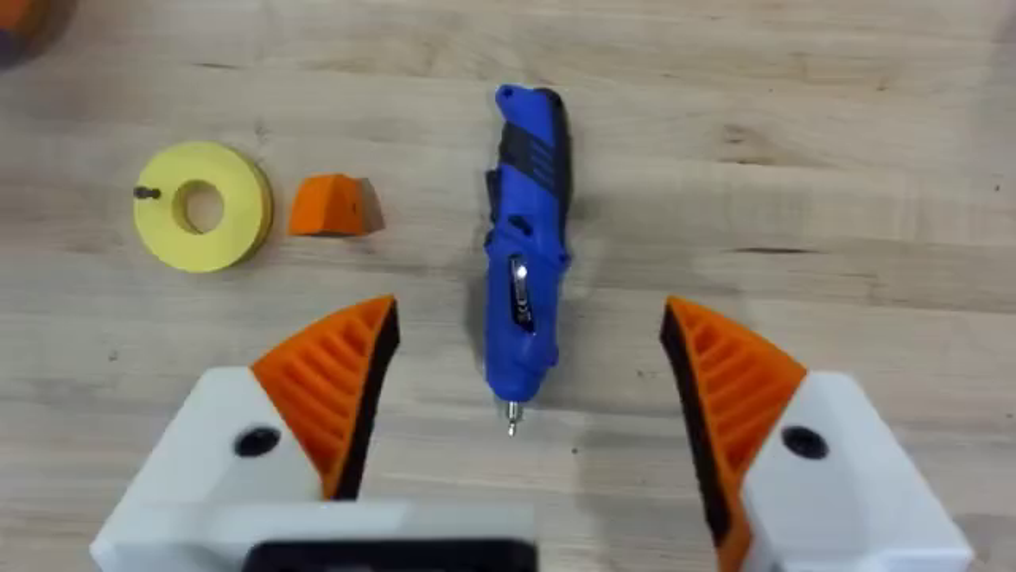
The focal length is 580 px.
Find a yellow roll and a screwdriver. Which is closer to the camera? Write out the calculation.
Yellow roll: at (202, 207), depth ≈ 41.2 cm
Screwdriver: at (527, 261), depth ≈ 37.2 cm
Depths: 37.2 < 41.2
Closer to the camera: screwdriver
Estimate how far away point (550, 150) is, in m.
0.374
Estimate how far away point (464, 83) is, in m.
0.410
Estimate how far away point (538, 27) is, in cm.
40.7
